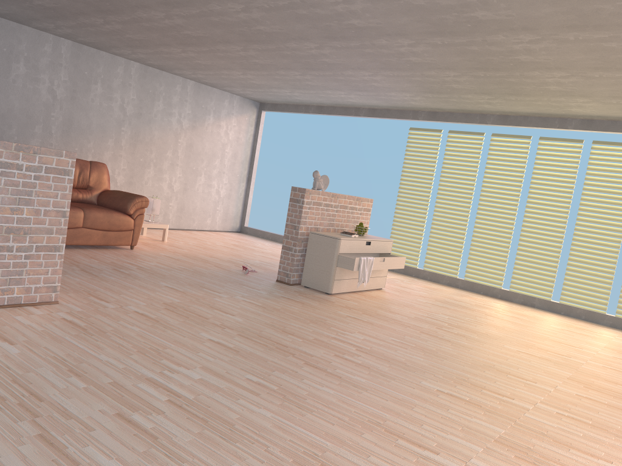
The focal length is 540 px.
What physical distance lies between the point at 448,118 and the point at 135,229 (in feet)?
15.2

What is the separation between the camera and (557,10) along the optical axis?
348 cm

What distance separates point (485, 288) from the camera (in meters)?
7.43

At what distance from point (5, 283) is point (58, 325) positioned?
0.50 meters

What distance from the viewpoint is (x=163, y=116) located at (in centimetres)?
846

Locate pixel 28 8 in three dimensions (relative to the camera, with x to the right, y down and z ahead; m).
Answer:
(-3.00, -2.40, 5.73)

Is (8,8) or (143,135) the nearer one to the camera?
(8,8)

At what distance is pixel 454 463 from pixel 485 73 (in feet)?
13.5

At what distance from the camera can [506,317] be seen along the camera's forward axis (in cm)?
601

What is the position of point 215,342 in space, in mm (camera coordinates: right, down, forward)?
(-612, 706, 3470)

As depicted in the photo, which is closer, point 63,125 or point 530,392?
point 530,392

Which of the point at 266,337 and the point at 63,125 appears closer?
the point at 266,337

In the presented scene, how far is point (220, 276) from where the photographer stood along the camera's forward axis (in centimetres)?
568

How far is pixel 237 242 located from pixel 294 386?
5954 mm

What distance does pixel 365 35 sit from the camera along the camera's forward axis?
4.73 metres

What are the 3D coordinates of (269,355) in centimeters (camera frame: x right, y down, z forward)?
(-26, 77, 338)

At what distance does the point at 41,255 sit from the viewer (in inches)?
141

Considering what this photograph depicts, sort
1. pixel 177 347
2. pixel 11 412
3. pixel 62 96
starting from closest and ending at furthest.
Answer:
pixel 11 412 < pixel 177 347 < pixel 62 96

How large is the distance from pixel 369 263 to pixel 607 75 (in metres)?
2.79

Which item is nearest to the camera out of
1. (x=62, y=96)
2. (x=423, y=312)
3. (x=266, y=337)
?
(x=266, y=337)

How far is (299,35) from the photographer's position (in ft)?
16.6

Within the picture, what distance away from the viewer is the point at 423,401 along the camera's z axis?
303 centimetres

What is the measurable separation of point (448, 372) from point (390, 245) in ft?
9.59
